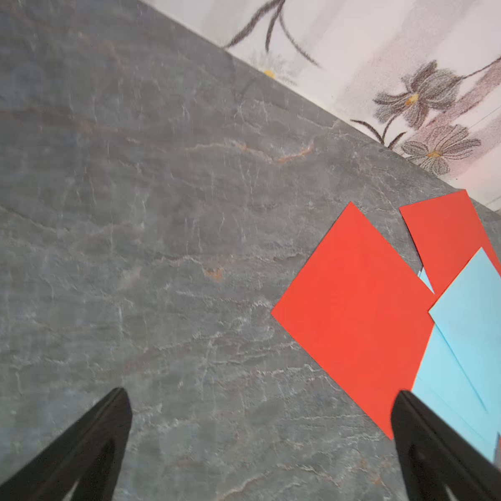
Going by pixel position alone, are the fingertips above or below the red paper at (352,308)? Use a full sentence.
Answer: The fingertips appear below the red paper at (352,308) in the picture.
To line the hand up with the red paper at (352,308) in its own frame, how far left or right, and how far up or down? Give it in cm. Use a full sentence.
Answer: The in-plane displacement from the gripper axis to the red paper at (352,308) amounts to 11.4 cm to the right and 12.6 cm down.
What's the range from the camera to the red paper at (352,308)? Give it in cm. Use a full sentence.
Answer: Relative to the camera, the red paper at (352,308) sits at a depth of 33.8 cm.
